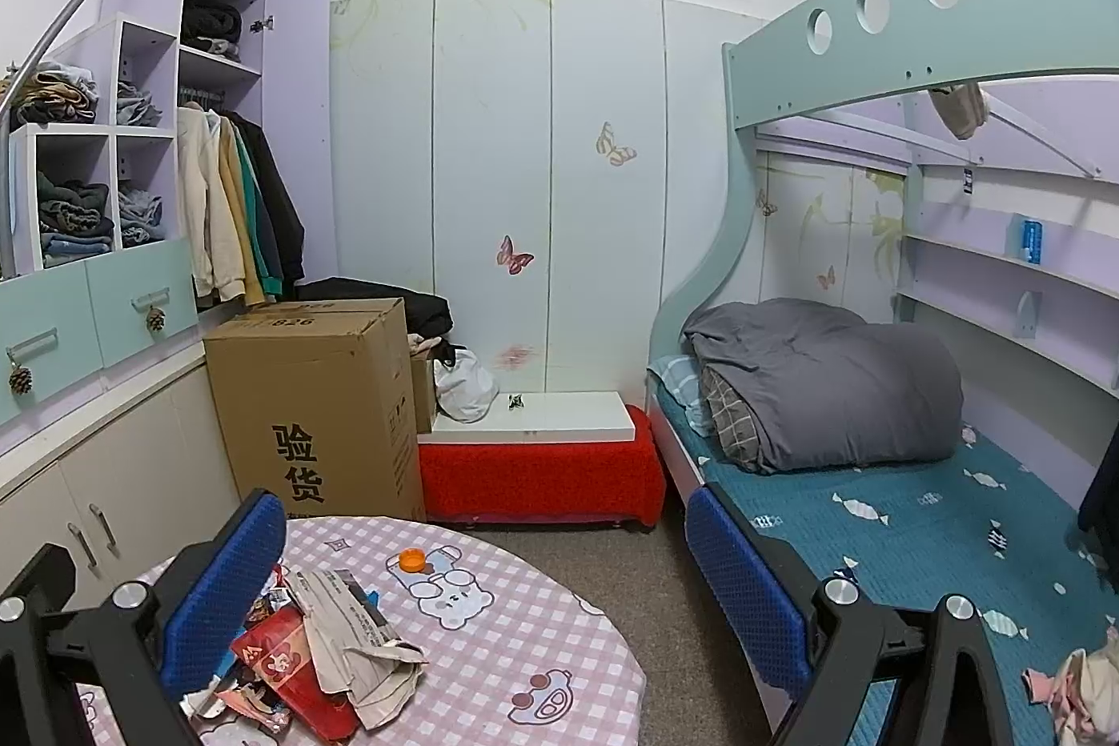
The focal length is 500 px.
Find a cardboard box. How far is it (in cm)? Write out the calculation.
Pixel: (423, 367)
Edge pixels: (421, 359), (427, 432)
Size in the image = √((427 − 421)² + (432 − 359)²) = 73 px
Actual size ≈ 23.3 cm
Depth = focal length × actual size / size in the image = 500 × 23.3 / 73 = 159.6 cm
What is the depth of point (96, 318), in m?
0.81
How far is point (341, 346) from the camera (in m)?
1.02
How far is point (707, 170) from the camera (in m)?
1.51
